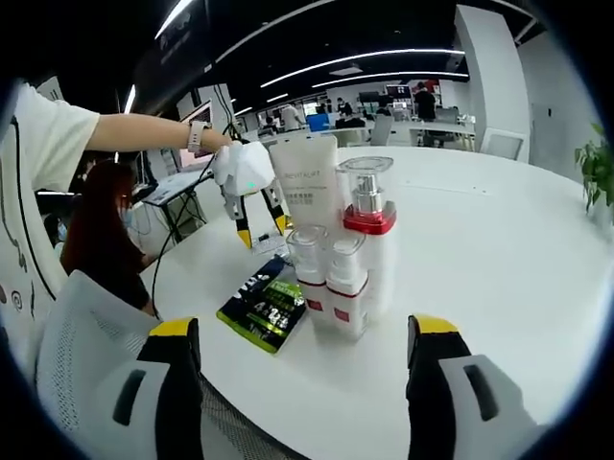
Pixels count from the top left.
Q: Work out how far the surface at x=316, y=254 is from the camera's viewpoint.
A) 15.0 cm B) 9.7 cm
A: A
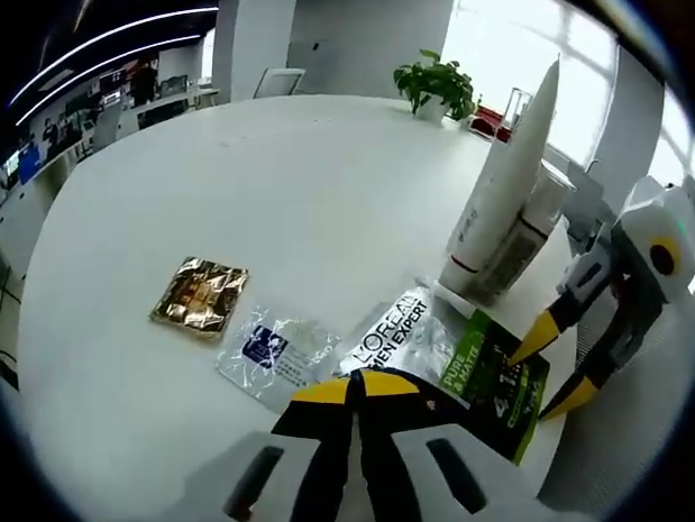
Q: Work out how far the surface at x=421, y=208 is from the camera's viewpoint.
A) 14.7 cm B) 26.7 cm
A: B
